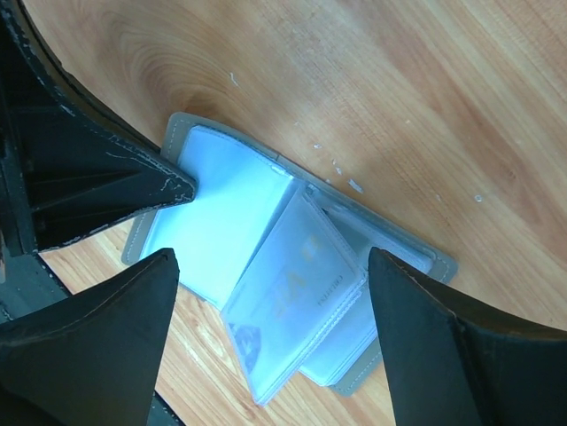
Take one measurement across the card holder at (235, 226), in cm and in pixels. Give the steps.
Physical span ≈ 9.5 cm
Edges: (229, 334), (321, 181)
Span in the image = √((321 - 229)² + (334 - 181)²) = 179 px
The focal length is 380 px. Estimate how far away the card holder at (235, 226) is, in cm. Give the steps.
Distance from the camera = focal length · physical span / span in the image = 380 · 9.5 / 179 = 20.2 cm
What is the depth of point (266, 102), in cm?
18.5
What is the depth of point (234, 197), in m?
0.199
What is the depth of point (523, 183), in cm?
16.0
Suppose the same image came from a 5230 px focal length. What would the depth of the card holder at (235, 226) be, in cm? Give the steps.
Distance from the camera = focal length · physical span / span in the image = 5230 · 9.5 / 179 = 277.6 cm
